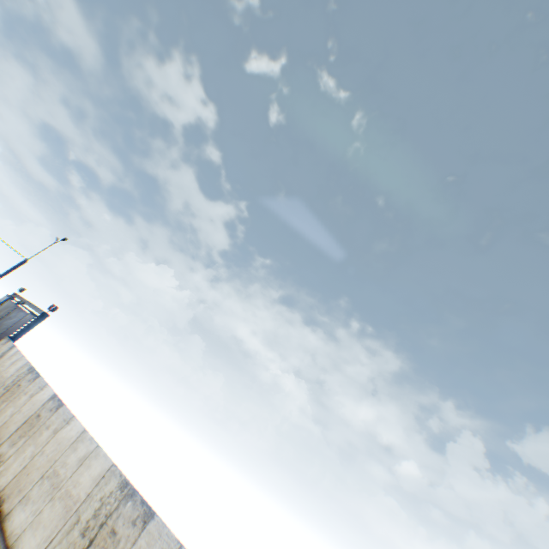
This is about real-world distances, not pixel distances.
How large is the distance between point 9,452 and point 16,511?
306cm

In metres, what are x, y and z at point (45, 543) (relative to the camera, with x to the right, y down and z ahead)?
(-6.30, 7.39, 7.54)

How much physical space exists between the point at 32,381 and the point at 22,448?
4297 mm

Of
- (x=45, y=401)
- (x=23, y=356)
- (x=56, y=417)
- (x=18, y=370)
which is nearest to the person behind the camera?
(x=56, y=417)

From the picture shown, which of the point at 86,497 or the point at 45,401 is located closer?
the point at 86,497

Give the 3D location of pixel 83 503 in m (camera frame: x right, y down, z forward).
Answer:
(-5.56, 6.69, 8.00)

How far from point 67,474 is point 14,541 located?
1.72m

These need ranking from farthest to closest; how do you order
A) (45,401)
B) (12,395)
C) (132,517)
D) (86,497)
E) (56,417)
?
(12,395), (45,401), (56,417), (86,497), (132,517)

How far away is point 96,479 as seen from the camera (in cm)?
844

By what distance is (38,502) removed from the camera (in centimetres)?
856

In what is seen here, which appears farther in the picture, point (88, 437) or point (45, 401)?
point (45, 401)

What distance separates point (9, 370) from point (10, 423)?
5.02m

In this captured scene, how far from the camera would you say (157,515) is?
7.14 meters

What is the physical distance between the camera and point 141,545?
22.0 feet

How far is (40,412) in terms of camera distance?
11758 millimetres

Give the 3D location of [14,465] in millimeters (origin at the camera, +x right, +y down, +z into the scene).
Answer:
(-9521, 6980, 10039)

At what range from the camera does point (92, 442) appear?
959cm

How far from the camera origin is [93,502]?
7.94 m

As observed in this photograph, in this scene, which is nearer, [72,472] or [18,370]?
[72,472]

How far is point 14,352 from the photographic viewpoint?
16.9 metres

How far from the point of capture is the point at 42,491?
28.9 ft

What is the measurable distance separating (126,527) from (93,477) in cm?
230

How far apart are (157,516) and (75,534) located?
2526 mm
